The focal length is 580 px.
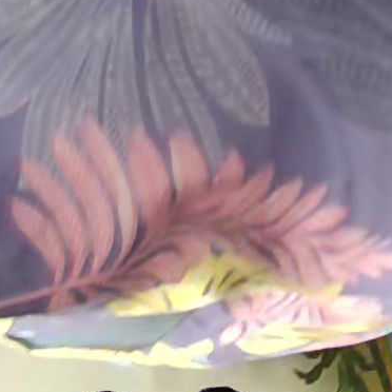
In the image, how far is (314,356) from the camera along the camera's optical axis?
3.140ft

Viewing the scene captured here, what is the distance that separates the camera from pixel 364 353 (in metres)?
1.128

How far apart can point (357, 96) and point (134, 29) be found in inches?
1.80

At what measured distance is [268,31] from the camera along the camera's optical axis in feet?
0.389

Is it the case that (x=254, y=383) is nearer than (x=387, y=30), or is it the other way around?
(x=387, y=30)

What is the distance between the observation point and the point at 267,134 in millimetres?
123

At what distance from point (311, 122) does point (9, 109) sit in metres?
0.062

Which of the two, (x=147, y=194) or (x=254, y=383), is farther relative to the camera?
(x=254, y=383)

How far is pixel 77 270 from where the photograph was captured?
132 millimetres

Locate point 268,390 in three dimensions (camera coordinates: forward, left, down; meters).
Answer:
(0.825, -0.098, 0.274)

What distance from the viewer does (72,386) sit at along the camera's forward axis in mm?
602

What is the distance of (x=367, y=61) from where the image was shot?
120 mm

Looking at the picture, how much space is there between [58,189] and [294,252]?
0.055 metres

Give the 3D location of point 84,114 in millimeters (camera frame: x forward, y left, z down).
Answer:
(121, 24, -17)

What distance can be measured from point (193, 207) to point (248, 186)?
12mm

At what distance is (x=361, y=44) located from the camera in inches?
4.68

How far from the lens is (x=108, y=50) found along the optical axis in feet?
0.390

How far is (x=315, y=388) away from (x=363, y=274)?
2.781 feet

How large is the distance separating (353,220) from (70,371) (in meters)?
0.536

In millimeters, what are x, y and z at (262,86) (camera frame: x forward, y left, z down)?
(121, -12, -21)
